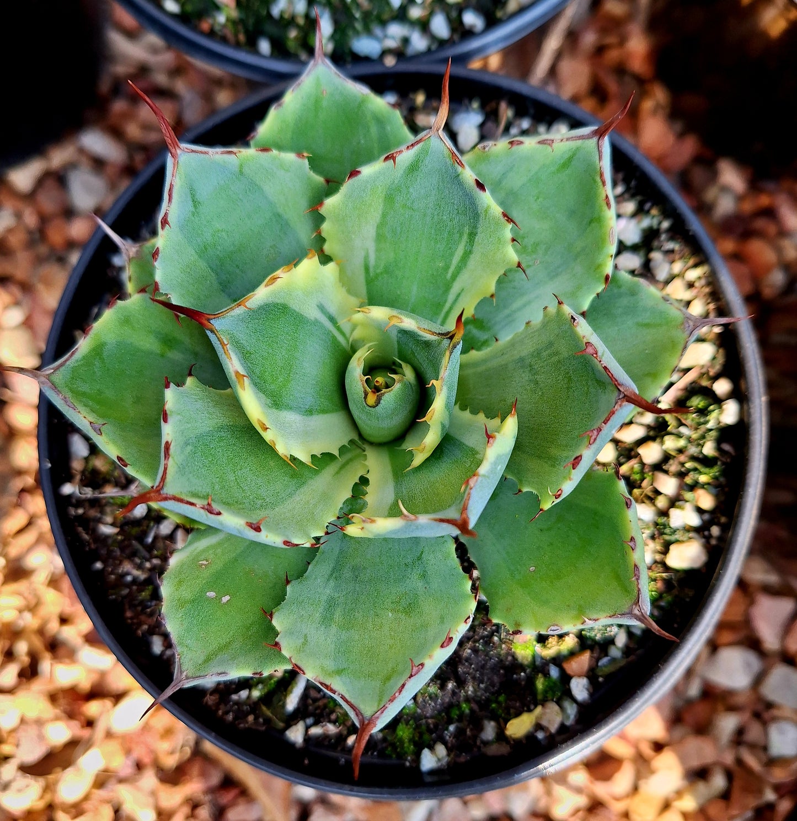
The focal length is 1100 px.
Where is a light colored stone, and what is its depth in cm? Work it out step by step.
Location: (732, 667)
Opposite edges: (700, 672), (763, 663)
Size in pixels = sqrt((763 - 700)^2 + (672 - 663)^2) = 64 px
Real size: about 2.0 cm
Distance from the camera = focal length * real size / size in pixels = 1100 * 2.0 / 64 = 34.4 cm
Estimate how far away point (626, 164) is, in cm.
29.3
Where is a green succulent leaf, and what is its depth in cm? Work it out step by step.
Location: (375, 621)
Opposite edges: (318, 684), (449, 536)
Size in pixels = sqrt((449 - 318)^2 + (684 - 536)^2) = 198 px
Real size: about 4.1 cm
Distance from the camera = focal length * real size / size in pixels = 1100 * 4.1 / 198 = 22.8 cm
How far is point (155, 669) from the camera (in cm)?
27.2
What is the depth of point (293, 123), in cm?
25.1
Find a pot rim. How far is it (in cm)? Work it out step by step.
Location: (723, 568)
Opposite edges: (43, 420), (758, 504)
Size in pixels = sqrt((758 - 43)^2 + (504 - 420)^2) = 720 px
Real size: about 17.7 cm
Distance from the camera = focal length * real size / size in pixels = 1100 * 17.7 / 720 = 27.0 cm
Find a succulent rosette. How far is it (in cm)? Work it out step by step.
Location: (378, 393)
Opposite edges: (353, 758), (447, 73)
Size in pixels = sqrt((447 - 353)^2 + (758 - 73)^2) = 691 px
Real size: about 14.8 cm
Distance from the camera = focal length * real size / size in pixels = 1100 * 14.8 / 691 = 23.6 cm
